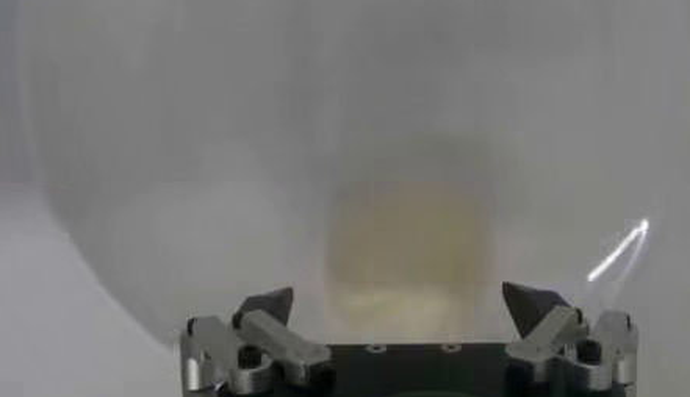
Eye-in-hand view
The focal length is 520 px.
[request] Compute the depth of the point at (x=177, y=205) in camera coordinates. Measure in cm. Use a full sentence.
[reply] Relative to the camera, the point at (x=177, y=205) sits at a depth of 24.0cm.
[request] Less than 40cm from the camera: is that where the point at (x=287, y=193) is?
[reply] yes
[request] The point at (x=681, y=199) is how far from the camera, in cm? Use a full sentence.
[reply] The depth of the point at (x=681, y=199) is 29.1cm.
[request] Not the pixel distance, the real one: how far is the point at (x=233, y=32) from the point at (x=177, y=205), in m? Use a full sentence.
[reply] In the real scene, the point at (x=233, y=32) and the point at (x=177, y=205) are separated by 0.083m, point to point.
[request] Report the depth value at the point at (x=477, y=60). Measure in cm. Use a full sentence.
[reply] Seen from the camera, the point at (x=477, y=60) lies at a depth of 25.7cm.
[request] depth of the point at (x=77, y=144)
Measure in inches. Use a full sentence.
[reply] In this image, the depth of the point at (x=77, y=144) is roughly 8.9in.
